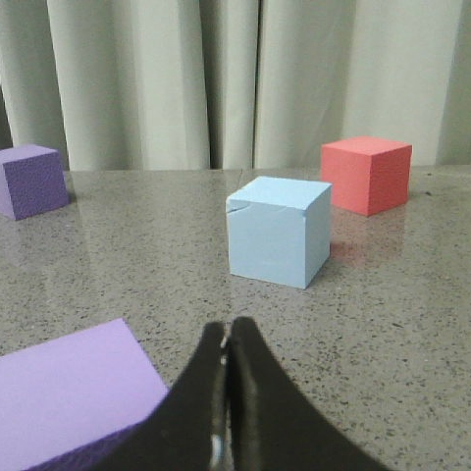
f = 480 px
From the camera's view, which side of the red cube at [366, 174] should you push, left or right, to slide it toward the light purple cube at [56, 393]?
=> right
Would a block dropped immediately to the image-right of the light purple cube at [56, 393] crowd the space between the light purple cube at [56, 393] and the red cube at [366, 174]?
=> yes
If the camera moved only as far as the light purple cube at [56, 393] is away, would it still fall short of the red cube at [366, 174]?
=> yes
